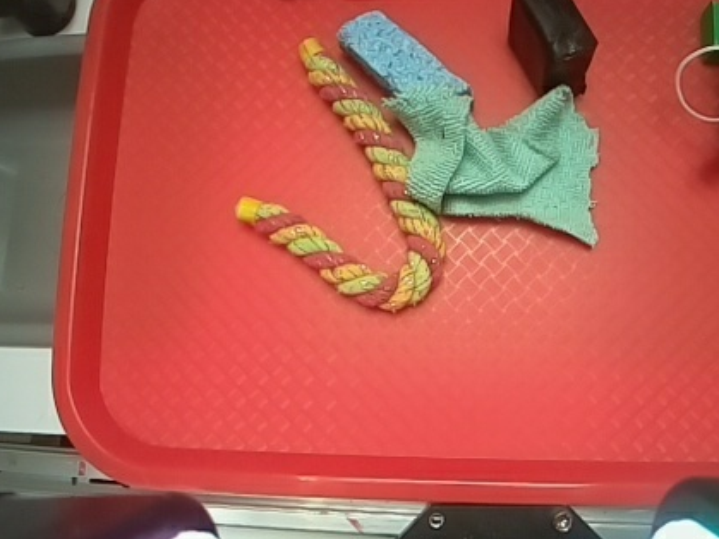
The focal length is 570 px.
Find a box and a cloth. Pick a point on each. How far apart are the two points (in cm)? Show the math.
Box: at (551, 28), depth ≈ 28.0 cm
Cloth: at (507, 165), depth ≈ 29.3 cm
Offset across the image ≈ 7.0 cm
Depth offset = 29.3 - 28.0 = 1.3 cm
Total distance = sqrt(offset across the image^2 + depth offset^2) = sqrt(7.0^2 + 1.3^2) = 7.1 cm
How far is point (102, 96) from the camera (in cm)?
31.3
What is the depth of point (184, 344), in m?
0.306
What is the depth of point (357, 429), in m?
0.300
